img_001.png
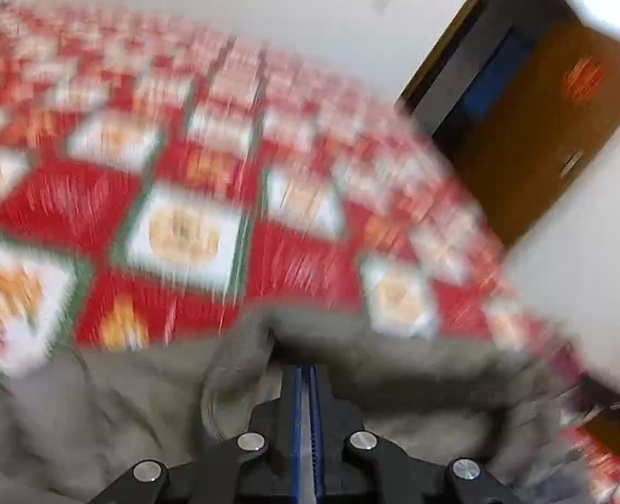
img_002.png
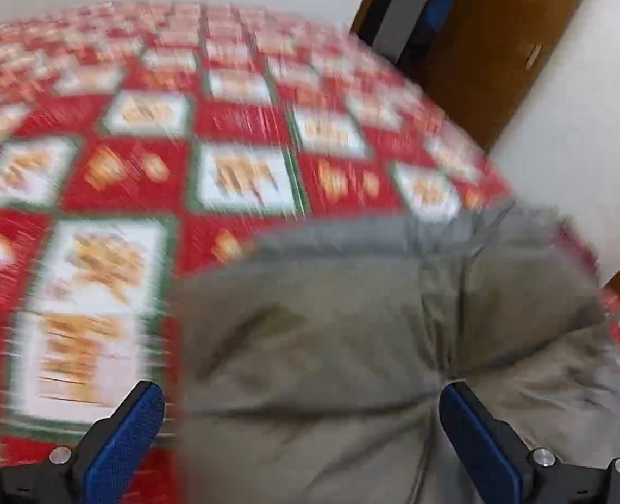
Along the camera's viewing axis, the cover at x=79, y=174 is 0.20 m out.
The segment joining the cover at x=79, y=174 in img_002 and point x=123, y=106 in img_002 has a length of 0.12 m.
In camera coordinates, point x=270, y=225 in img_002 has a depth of 0.22 m.
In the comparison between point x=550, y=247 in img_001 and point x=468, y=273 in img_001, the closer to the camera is point x=468, y=273 in img_001.
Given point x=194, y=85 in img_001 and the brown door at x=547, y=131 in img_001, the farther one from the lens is the brown door at x=547, y=131 in img_001.
